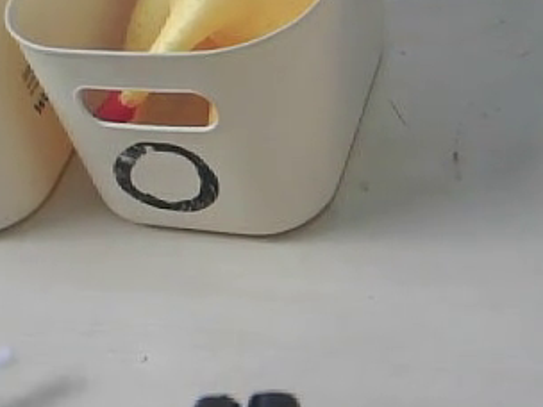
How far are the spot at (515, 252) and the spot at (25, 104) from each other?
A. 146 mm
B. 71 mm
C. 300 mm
C. 300 mm
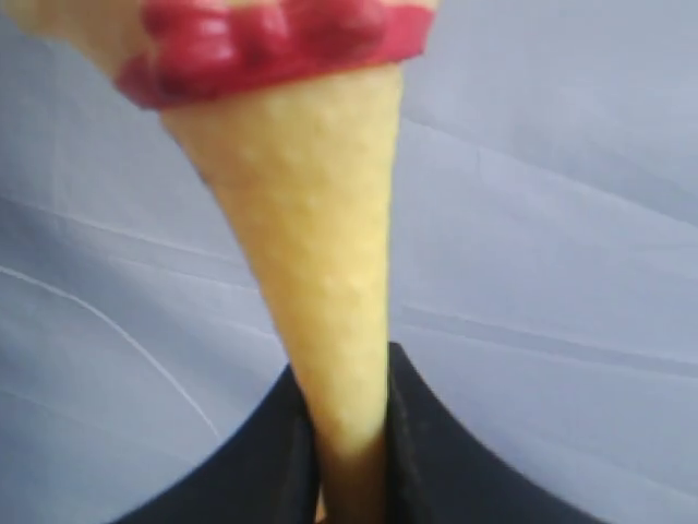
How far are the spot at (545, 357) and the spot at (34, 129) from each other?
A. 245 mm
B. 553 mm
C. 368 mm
B. 553 mm
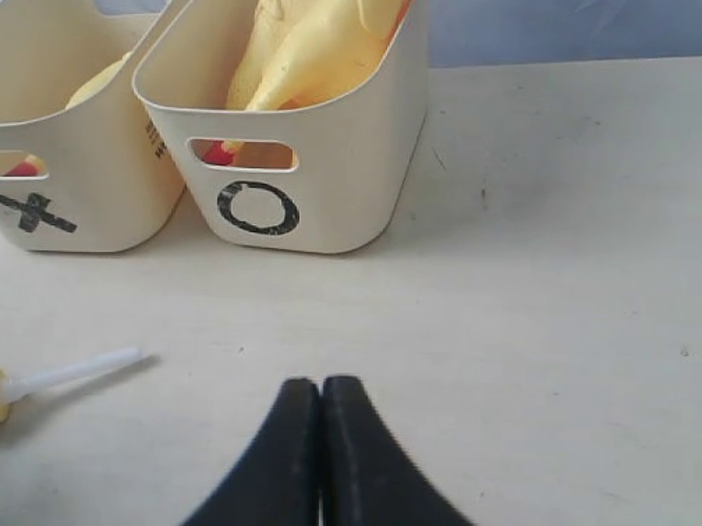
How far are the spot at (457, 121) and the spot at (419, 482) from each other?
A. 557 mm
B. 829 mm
A. 557 mm
